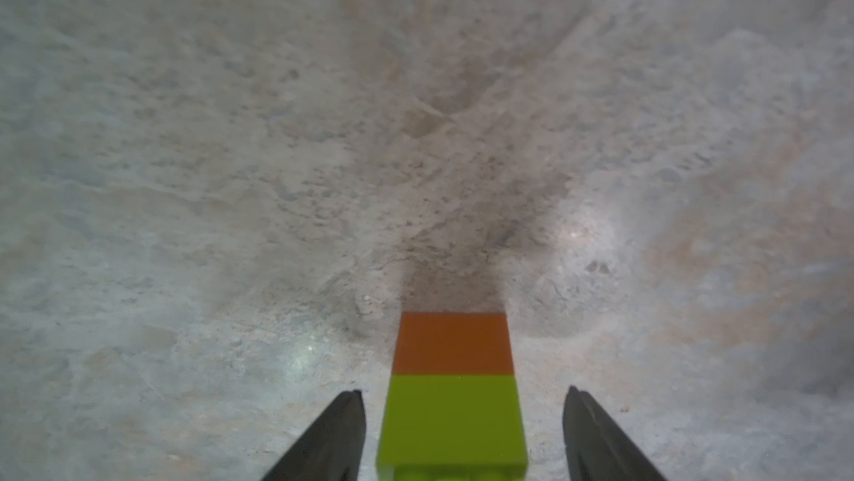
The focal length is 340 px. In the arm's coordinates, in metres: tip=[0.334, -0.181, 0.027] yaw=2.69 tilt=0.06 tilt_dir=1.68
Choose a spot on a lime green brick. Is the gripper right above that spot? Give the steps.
Lime green brick: at (451, 417)
Where the gripper would land: (463, 362)
Gap right in the image: about -0.003 m
Gap up in the image: about 0.016 m, after correcting for the viewing angle (in raw pixels, the point is below the landing spot)
Image right, in the arm's axes = (cos(yaw), sin(yaw)) = (cos(2.69), sin(2.69)) = (-0.900, 0.436)
Image up, in the arm's axes = (-sin(yaw), cos(yaw)) = (-0.436, -0.900)
Move = gap right * image right + gap up * image up = -0.003 * (-0.900, 0.436) + 0.016 * (-0.436, -0.900) = (-0.004, -0.016) m
Target = tip + move = (0.334, -0.181) + (-0.004, -0.016) = (0.330, -0.197) m
Distance to move = sqrt((-0.004)^2 + (-0.016)^2) = 0.016 m
Lined up (within 0.02 m)? 0.016 < 0.02, so yes
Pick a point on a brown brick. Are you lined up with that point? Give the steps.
Brown brick: at (454, 344)
Where the gripper would land: (463, 362)
Gap right in the image: about -0.003 m
Gap up in the image: about 0.020 m
Image right, in the arm's axes = (cos(yaw), sin(yaw)) = (cos(2.69), sin(2.69)) = (-0.900, 0.436)
Image up, in the arm's axes = (-sin(yaw), cos(yaw)) = (-0.436, -0.900)
Move = gap right * image right + gap up * image up = -0.003 * (-0.900, 0.436) + 0.020 * (-0.436, -0.900) = (-0.006, -0.019) m
Target = tip + move = (0.334, -0.181) + (-0.006, -0.019) = (0.328, -0.200) m
Distance to move = sqrt((-0.006)^2 + (-0.019)^2) = 0.01992 m
Lined up (within 0.02 m)? 0.01992 < 0.02, so yes
